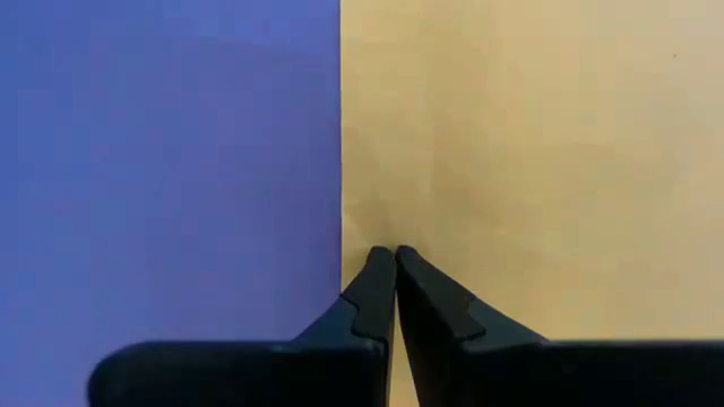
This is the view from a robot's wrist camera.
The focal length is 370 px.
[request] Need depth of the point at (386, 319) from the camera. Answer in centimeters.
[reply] ~6.4 centimeters.
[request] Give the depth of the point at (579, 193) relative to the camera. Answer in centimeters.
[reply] ~11.3 centimeters.
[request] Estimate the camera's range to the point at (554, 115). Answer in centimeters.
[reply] ~10.8 centimeters.
